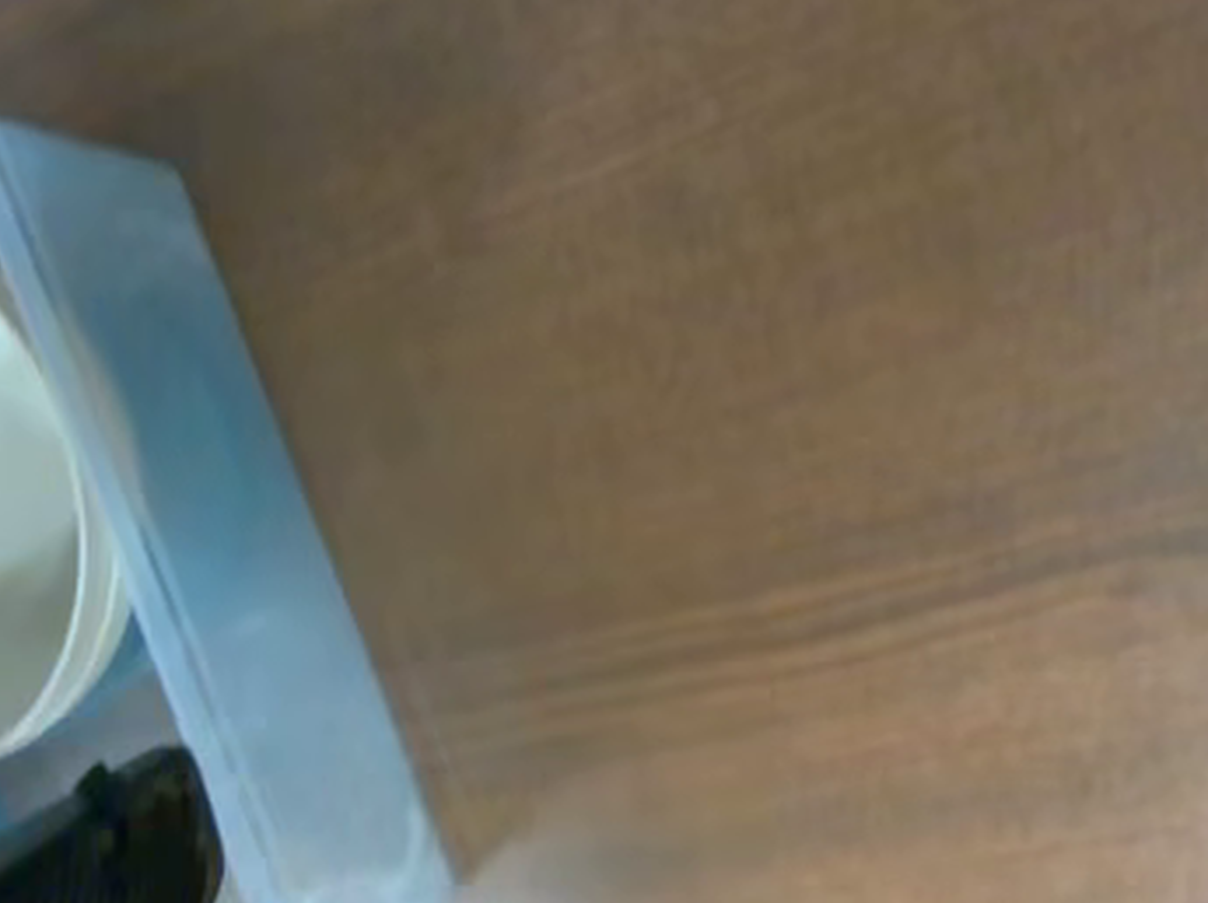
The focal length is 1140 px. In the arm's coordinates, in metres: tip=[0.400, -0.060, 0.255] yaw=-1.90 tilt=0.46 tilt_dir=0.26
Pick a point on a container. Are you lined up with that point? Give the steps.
Container: at (236, 677)
Where the gripper would land: (994, 467)
Error right in the image ≈ -0.219 m
Error up in the image ≈ -0.063 m
Image right, in the arm's axes = (cos(yaw), sin(yaw)) = (cos(-1.90), sin(-1.90)) = (-0.323, -0.946)
Image up, in the arm's axes = (-sin(yaw), cos(yaw)) = (0.946, -0.323)
Move = error right × image right + error up × image up = -0.219 × (-0.323, -0.946) + (-0.063) × (0.946, -0.323) = (0.011, 0.228) m
New position = tip + move = (0.400, -0.060) + (0.011, 0.228) = (0.411, 0.168) m
Distance to move = √(0.011² + 0.228²) = 0.228 m
Lined up (within 0.02 m)? 0.228 ≥ 0.02, so no
